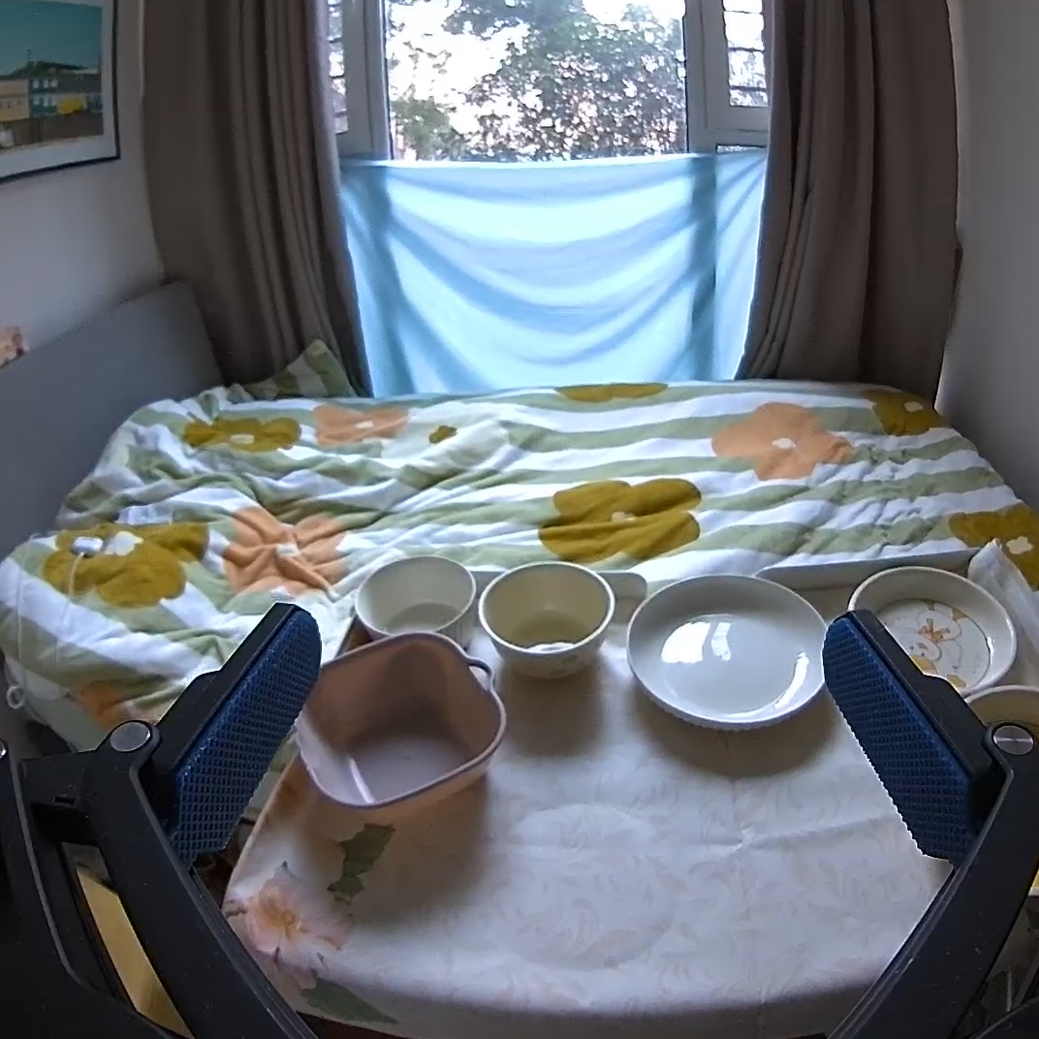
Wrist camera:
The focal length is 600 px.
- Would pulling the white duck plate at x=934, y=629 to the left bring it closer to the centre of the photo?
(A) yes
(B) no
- (A)
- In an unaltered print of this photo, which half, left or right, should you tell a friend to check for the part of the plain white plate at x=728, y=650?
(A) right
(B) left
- (A)
